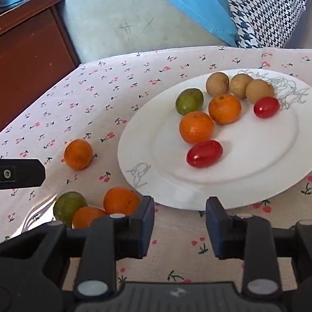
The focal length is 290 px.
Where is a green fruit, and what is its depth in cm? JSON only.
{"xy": [189, 102], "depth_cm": 29.5}
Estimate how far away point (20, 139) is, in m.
0.379
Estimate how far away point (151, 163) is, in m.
0.256
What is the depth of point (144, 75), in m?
0.432
